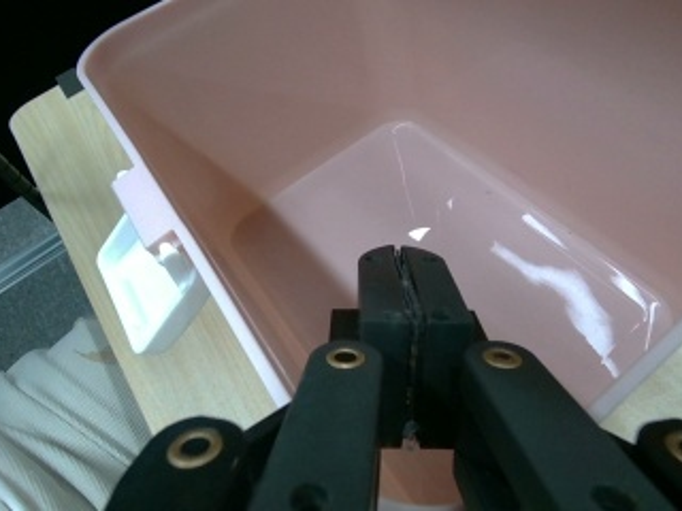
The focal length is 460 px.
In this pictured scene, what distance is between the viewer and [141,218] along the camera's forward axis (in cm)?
11.8

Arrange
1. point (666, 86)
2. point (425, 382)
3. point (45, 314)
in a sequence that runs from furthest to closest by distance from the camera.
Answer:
1. point (45, 314)
2. point (666, 86)
3. point (425, 382)

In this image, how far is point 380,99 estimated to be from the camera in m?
0.287

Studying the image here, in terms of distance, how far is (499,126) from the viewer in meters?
0.230

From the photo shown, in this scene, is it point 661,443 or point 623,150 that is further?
point 623,150

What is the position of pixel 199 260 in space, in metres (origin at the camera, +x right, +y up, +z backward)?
(-0.027, -0.001, -0.089)

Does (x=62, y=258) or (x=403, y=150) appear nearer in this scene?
(x=403, y=150)

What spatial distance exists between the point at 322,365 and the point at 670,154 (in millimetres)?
161

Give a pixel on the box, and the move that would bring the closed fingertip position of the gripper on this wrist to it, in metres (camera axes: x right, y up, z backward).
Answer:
(501, 245), offset (0.069, 0.011, -0.121)

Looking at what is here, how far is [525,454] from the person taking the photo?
5.0 centimetres

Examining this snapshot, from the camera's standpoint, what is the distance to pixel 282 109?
255mm

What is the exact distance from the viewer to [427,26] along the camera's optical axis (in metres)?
0.228

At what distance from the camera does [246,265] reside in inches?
10.40

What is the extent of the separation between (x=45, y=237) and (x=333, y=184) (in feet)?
3.977

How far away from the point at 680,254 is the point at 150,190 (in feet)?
0.652

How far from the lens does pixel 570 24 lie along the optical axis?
16.4 centimetres

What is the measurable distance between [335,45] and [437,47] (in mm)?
55

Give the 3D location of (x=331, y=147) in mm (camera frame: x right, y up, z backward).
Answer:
(-6, 68, -293)
